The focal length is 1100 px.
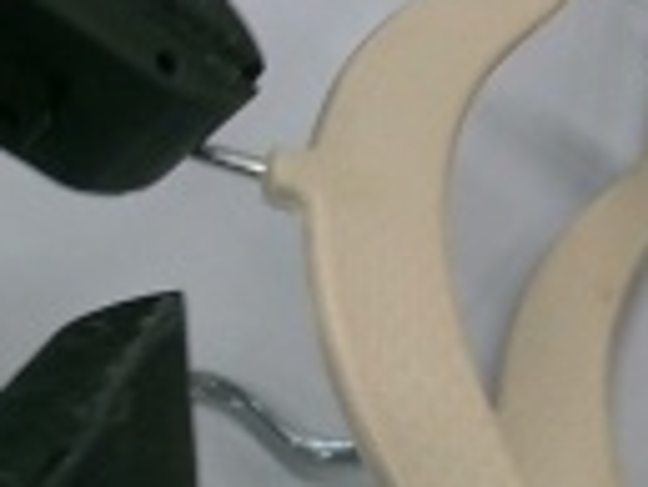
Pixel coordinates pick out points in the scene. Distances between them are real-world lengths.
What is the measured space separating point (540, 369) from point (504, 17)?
0.206 ft

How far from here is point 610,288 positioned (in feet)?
0.663

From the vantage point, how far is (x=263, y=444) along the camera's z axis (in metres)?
0.191

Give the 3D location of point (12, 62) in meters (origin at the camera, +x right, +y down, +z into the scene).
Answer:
(-0.032, -0.019, 0.119)

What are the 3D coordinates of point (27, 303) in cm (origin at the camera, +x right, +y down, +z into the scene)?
(-5.7, 1.2, 21.9)

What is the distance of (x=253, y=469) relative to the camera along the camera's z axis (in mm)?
188

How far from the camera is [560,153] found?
0.232 meters

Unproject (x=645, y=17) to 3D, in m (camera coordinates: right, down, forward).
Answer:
(0.078, -0.055, 0.261)

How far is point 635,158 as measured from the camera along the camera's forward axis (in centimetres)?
22.9

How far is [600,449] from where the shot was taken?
17.9 centimetres

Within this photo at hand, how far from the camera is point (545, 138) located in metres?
0.236

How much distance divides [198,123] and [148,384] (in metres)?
0.042

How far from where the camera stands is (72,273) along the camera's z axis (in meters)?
0.223

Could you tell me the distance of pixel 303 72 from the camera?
0.848ft

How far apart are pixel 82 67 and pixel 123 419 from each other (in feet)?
0.159

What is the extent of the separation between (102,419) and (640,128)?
182 mm

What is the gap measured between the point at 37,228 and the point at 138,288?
2.9 cm
